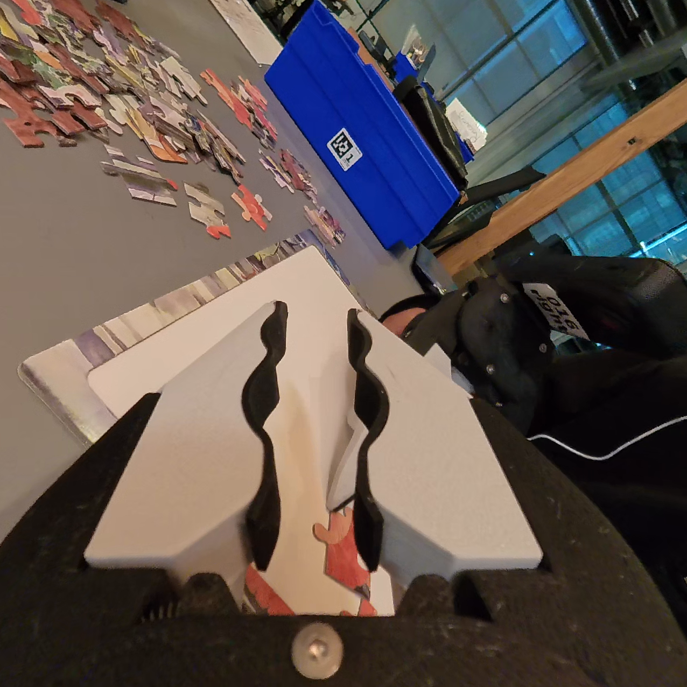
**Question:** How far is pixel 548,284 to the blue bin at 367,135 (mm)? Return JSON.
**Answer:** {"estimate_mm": 387}

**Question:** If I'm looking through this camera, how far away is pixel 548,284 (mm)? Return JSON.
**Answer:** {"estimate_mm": 229}

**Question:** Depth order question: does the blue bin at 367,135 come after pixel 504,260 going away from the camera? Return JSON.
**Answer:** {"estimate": false}

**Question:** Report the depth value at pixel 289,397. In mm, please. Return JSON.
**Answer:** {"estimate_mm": 242}

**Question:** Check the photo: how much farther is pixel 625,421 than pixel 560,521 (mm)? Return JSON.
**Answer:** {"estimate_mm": 304}

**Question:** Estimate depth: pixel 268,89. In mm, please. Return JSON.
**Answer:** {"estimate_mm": 542}

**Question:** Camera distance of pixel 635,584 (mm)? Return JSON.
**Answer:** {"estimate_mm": 62}

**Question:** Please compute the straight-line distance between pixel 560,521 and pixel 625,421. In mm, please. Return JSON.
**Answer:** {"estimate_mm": 367}

